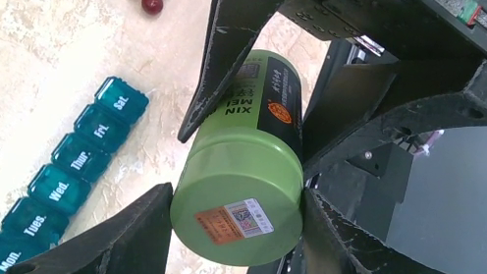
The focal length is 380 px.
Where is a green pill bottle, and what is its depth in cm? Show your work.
Position in the image: (235, 208)
Edge pixels: (189, 156), (300, 159)
Size in the image = √((300 − 189)² + (159 − 156)²) = 111 px
Real size ≈ 4.2 cm
Distance from the camera = focal length × real size / size in the image = 380 × 4.2 / 111 = 14.4 cm
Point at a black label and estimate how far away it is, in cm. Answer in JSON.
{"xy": [281, 108], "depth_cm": 16.8}
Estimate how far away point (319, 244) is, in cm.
10.8
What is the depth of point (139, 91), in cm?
33.1
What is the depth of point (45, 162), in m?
0.309
